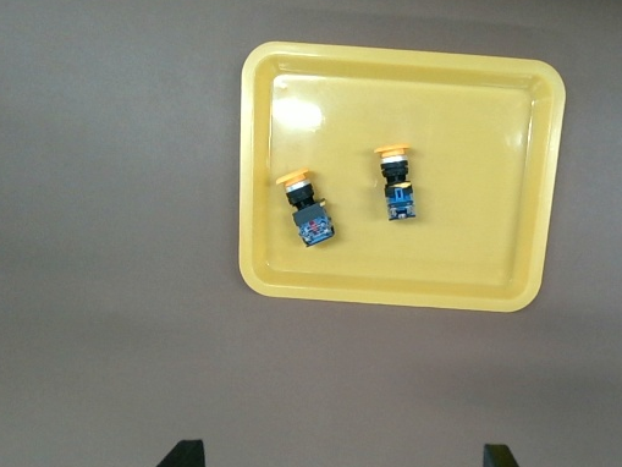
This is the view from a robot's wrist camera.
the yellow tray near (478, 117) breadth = 33.5 cm.
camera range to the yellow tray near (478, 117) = 51.3 cm.
